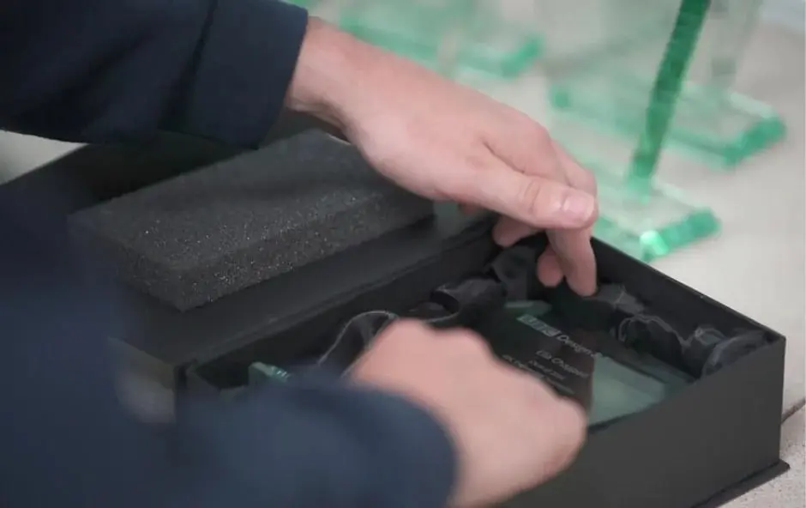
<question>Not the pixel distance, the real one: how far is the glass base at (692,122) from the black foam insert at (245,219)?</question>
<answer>Roughly 40.7 centimeters.</answer>
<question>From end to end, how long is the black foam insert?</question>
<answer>Roughly 15.3 centimeters.</answer>
